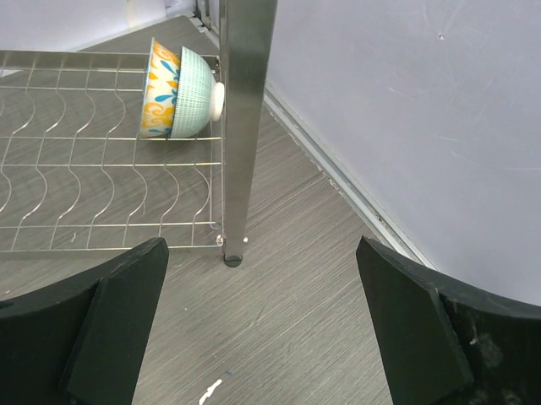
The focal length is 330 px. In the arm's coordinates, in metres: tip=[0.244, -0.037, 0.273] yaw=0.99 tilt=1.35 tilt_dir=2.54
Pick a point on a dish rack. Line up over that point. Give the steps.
Dish rack: pixel (87, 187)
Going straight down, the gripper lands at: (248, 325)
Gap right in the picture ≈ -0.219 m
Gap up in the picture ≈ 0.171 m
Picture right, in the arm's axes = (cos(yaw), sin(yaw)) = (cos(0.99), sin(0.99)) = (0.549, 0.836)
Picture up, in the arm's axes = (-sin(yaw), cos(yaw)) = (-0.836, 0.549)
Move = gap right × picture right + gap up × picture up = -0.219 × (0.549, 0.836) + 0.171 × (-0.836, 0.549) = (-0.263, -0.089) m
Target = tip + move = (0.244, -0.037) + (-0.263, -0.089) = (-0.019, -0.126) m
Distance to move = √((-0.263)² + (-0.089)²) = 0.278 m
Lined up already (within 0.02 m)? 0.278 ≥ 0.02, so no
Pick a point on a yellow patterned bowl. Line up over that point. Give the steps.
Yellow patterned bowl: pixel (164, 63)
Going straight down, the gripper lands at: (248, 325)
Gap right in the picture ≈ -0.102 m
Gap up in the picture ≈ 0.256 m
Picture right, in the arm's axes = (cos(yaw), sin(yaw)) = (cos(0.99), sin(0.99)) = (0.549, 0.836)
Picture up, in the arm's axes = (-sin(yaw), cos(yaw)) = (-0.836, 0.549)
Move = gap right × picture right + gap up × picture up = -0.102 × (0.549, 0.836) + 0.256 × (-0.836, 0.549) = (-0.270, 0.055) m
Target = tip + move = (0.244, -0.037) + (-0.270, 0.055) = (-0.026, 0.018) m
Distance to move = √((-0.270)² + 0.055²) = 0.276 m
Lined up already (within 0.02 m)? 0.276 ≥ 0.02, so no
